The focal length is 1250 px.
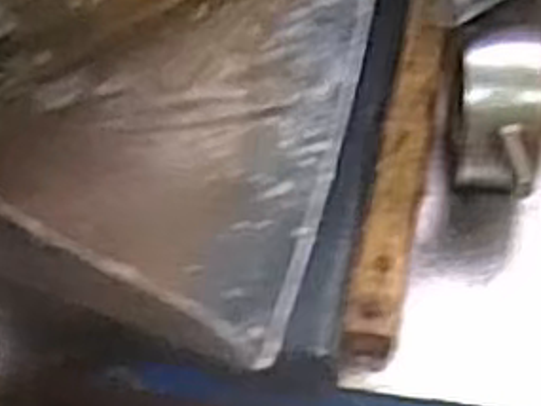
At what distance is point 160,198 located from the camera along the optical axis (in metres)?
0.333

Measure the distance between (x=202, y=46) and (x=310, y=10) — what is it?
0.035 metres

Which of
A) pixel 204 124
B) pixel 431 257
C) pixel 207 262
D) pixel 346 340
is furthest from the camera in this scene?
pixel 431 257

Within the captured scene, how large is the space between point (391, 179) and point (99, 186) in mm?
460

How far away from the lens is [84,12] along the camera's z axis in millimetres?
380

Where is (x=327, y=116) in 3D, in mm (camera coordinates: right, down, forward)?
(15, -23, 332)

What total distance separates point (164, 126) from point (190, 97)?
0.039 feet

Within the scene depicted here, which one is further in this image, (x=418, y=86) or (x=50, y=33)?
(x=418, y=86)

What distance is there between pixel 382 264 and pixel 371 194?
1.98 inches

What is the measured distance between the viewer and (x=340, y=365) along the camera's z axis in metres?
0.722

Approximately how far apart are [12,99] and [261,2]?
3.28 inches

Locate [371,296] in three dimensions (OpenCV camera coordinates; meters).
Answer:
(0.059, 0.055, 0.734)

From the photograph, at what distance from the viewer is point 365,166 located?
2.585 feet

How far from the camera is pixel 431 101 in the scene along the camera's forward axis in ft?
2.773

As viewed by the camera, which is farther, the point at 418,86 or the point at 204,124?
the point at 418,86

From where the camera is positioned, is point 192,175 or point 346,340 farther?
point 346,340

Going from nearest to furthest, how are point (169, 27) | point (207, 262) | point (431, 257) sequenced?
point (207, 262) → point (169, 27) → point (431, 257)

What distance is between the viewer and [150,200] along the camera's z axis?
0.334 meters

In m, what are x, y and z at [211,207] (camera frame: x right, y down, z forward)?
(-0.015, 0.001, 0.324)

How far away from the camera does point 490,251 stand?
2.687 feet

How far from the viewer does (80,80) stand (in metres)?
0.382

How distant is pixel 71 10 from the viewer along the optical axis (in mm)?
378

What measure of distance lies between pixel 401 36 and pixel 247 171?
549 millimetres
